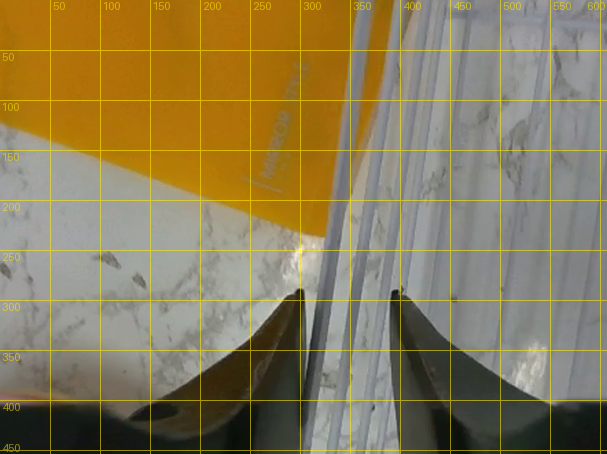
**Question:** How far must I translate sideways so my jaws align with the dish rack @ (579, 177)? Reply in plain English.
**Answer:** From here, 9.9 cm right.

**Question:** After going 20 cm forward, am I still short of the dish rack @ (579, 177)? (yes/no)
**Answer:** no

